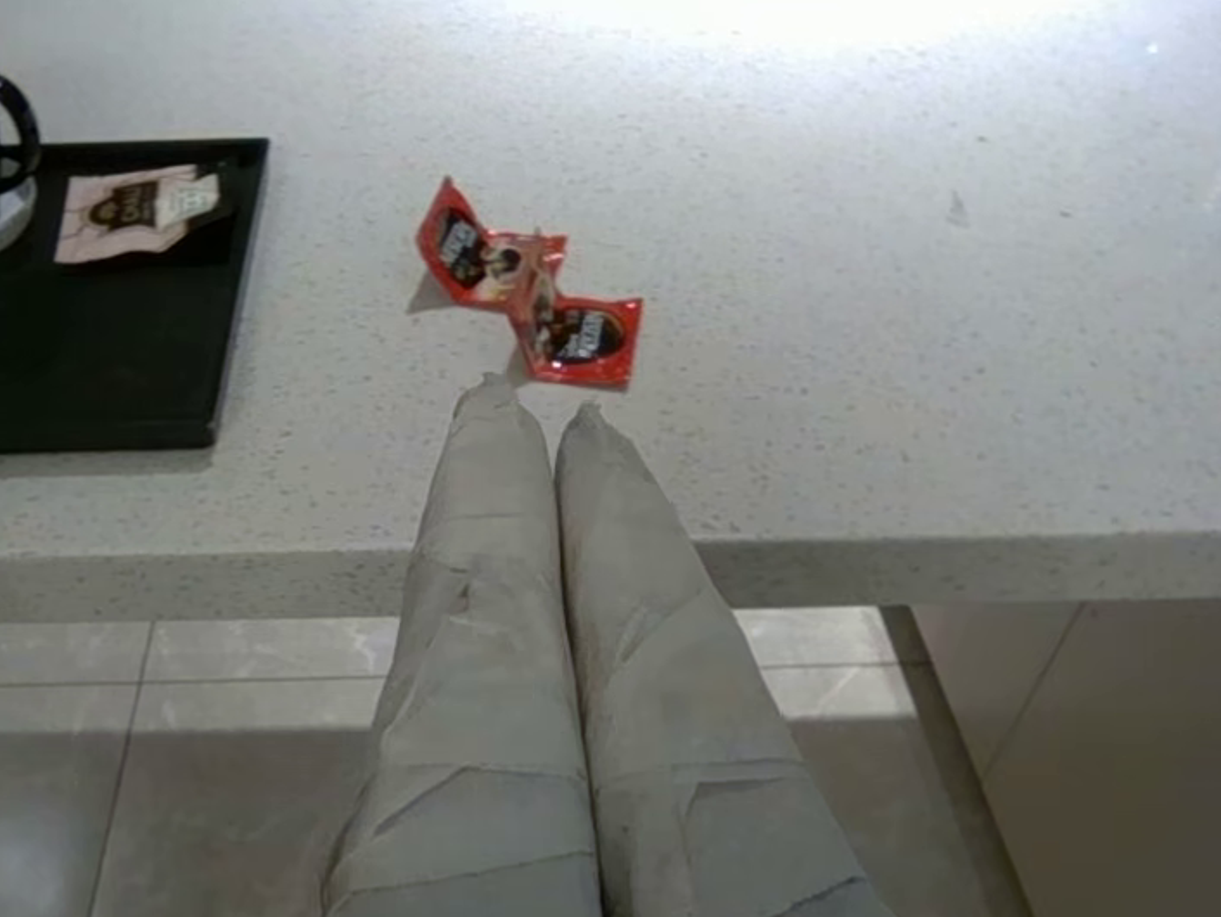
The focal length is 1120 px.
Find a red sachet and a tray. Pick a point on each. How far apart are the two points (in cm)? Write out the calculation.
Red sachet: at (576, 333), depth ≈ 48.6 cm
Tray: at (23, 355), depth ≈ 48.7 cm
Difference across the image ≈ 24.1 cm
Depth difference = 48.7 - 48.6 = 0.1 cm
Total distance = sqrt(difference across the image^2 + depth difference^2) = sqrt(24.1^2 + 0.1^2) = 24.1 cm
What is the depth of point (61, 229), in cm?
54.7
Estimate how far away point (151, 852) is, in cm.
133.7
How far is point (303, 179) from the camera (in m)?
0.592
